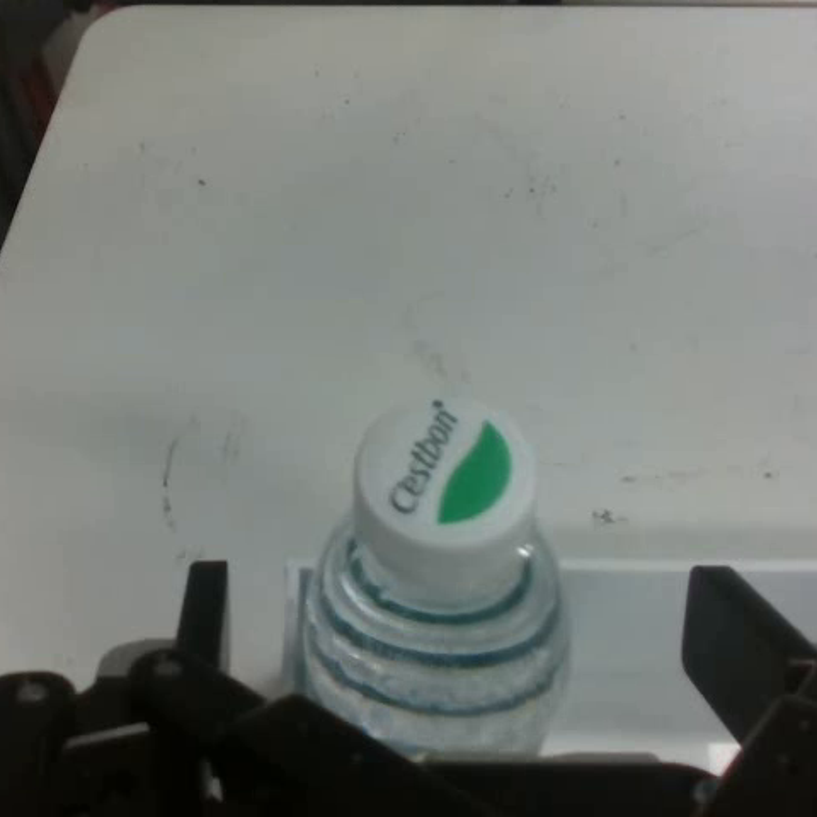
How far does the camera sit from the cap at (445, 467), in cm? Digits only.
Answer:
18.0
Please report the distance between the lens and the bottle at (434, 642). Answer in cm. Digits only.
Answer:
20.7
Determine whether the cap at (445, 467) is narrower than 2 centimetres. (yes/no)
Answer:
no
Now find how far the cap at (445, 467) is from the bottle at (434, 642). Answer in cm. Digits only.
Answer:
4.6
